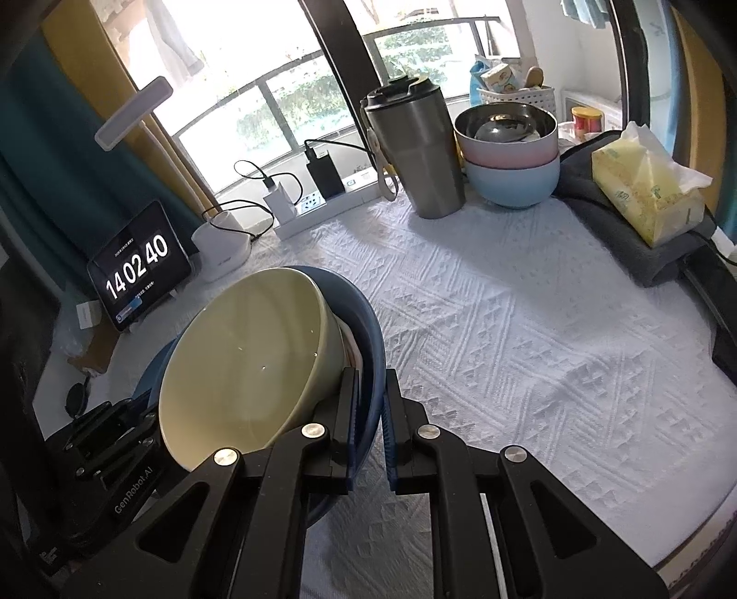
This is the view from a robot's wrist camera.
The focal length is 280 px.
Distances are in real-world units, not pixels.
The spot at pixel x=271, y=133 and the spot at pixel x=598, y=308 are 81.4in apart.
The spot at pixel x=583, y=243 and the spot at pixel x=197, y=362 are 13.8in apart.
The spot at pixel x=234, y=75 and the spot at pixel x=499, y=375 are 83.6in apart.
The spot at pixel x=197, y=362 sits 6.3in from the camera.
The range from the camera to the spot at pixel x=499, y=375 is 7.3in.
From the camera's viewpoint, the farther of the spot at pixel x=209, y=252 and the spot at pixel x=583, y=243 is the spot at pixel x=209, y=252.
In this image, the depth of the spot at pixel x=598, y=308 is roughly 6.9in.
